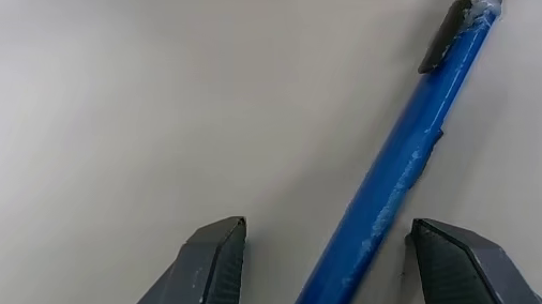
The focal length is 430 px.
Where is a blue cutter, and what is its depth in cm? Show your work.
Location: (388, 186)
Edge pixels: (367, 174), (405, 194)
Size in the image = √((405 − 367)² + (194 − 174)²) = 43 px
Actual size ≈ 1.1 cm
Depth = focal length × actual size ÷ size in the image = 430 × 1.1 ÷ 43 = 11.0 cm
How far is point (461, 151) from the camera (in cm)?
11.8
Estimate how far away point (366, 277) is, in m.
0.103
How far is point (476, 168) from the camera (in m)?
0.115
